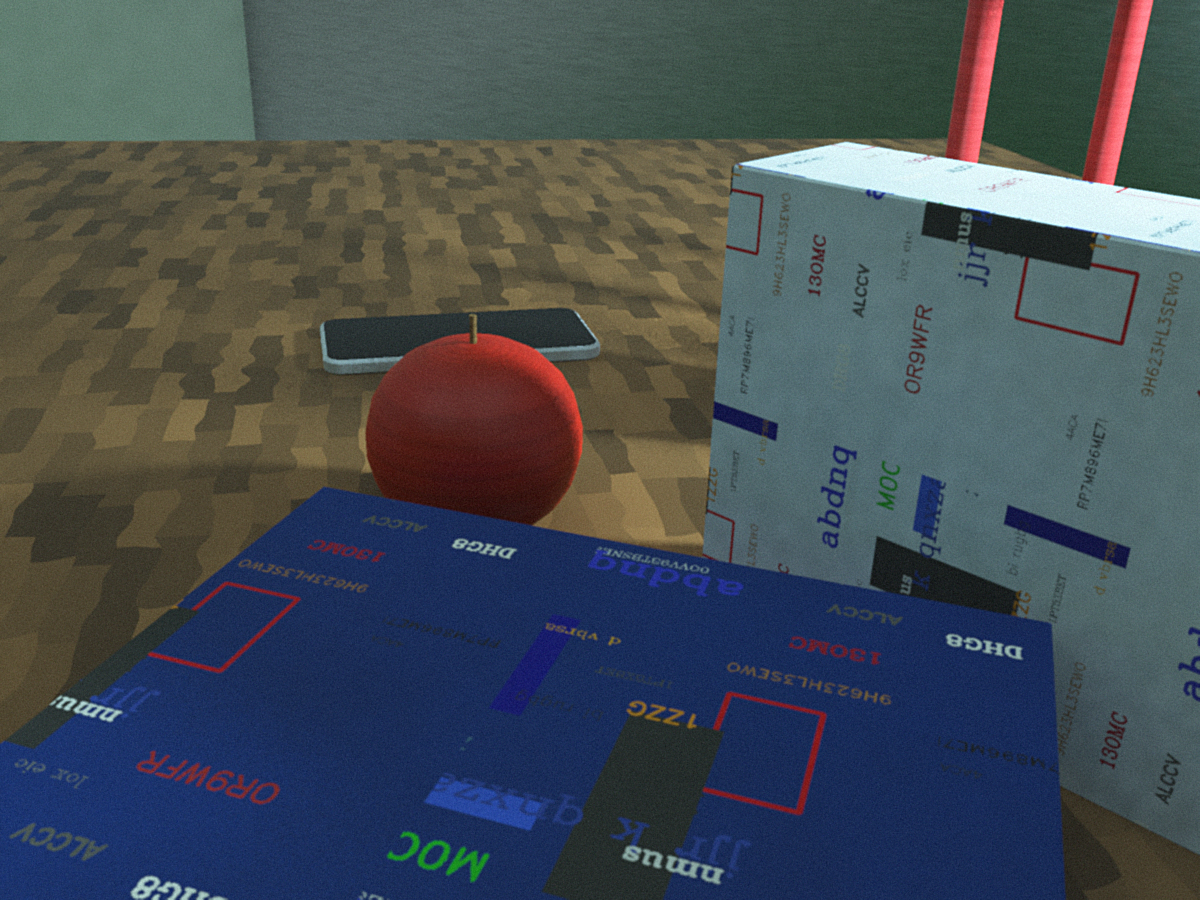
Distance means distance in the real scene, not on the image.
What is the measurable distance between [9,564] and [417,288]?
0.35 m

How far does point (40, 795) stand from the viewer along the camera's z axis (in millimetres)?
220

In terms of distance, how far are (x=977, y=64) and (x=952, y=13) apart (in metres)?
2.26

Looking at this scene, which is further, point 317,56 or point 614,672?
point 317,56

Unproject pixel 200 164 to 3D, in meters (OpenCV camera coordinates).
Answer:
(-0.360, -0.257, 1.033)

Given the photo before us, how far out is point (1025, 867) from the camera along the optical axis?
0.21 metres

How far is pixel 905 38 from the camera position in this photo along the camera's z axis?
2.65m

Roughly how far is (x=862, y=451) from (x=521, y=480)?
4.78 inches

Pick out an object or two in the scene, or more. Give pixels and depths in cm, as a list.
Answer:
- phone (407,332): 60.8 cm

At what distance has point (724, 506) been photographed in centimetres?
36.4

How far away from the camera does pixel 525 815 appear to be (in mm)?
219

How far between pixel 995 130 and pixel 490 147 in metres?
1.84

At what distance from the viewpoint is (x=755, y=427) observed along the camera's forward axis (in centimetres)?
34.6

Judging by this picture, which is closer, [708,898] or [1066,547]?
[708,898]

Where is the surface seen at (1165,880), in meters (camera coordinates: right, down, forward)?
(0.138, 0.105, 0.280)

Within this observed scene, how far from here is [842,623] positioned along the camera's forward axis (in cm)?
28.2

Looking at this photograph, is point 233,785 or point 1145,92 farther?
point 1145,92

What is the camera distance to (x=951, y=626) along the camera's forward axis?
0.927 feet
